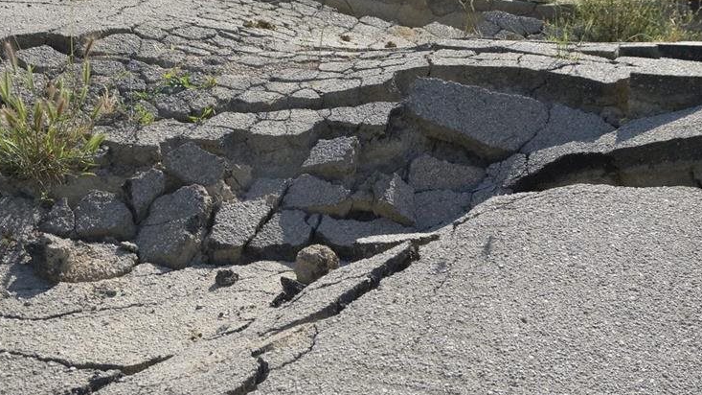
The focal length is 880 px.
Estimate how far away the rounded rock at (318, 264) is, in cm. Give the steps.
Edge pixels: (294, 275), (334, 251)
True span ≈ 17.1 cm
Span in pixels = √((334 − 294)² + (275 − 251)²) = 47 px
Depth = focal length × true span ÷ span in pixels = 880 × 17.1 ÷ 47 = 320.2 cm
